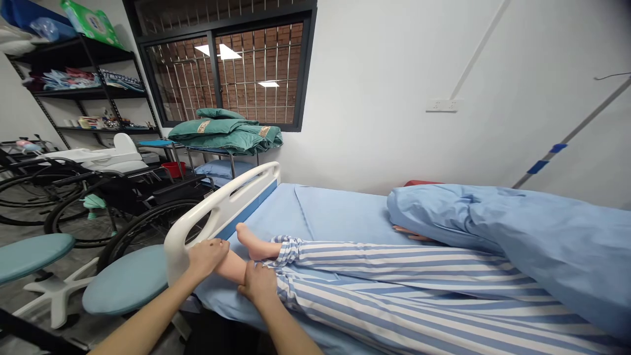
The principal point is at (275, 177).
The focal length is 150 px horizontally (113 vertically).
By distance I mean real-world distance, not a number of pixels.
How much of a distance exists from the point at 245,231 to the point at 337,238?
40.5 cm

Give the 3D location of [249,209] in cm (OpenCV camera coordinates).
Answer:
(-12.8, 20.9, 74.2)

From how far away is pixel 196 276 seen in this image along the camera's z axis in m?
0.320

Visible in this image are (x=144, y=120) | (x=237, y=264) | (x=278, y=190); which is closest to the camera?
(x=237, y=264)

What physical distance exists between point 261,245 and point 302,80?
151.0cm

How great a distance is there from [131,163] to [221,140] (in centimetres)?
83.3

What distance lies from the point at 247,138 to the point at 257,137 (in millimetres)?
87

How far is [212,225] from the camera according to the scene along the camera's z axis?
20.13 inches

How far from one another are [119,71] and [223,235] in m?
2.404

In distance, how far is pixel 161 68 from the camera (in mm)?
1700

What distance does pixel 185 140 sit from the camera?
1440mm

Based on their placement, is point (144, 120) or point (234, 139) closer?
point (234, 139)

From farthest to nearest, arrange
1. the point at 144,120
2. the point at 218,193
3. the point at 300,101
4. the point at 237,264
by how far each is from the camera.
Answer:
the point at 144,120 → the point at 300,101 → the point at 218,193 → the point at 237,264

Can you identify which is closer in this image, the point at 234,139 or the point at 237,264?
the point at 237,264

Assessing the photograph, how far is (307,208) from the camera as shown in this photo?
2.759 ft

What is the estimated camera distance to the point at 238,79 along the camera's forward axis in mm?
2160

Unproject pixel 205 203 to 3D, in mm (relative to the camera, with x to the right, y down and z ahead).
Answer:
(-217, 108, 469)

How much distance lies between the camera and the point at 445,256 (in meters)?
0.455

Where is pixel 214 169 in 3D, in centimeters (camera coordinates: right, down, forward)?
(-64.6, -9.6, 158.8)

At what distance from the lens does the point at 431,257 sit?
17.80 inches

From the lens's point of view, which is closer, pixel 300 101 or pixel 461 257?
pixel 461 257

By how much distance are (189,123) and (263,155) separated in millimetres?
733

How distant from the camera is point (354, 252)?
0.476 metres
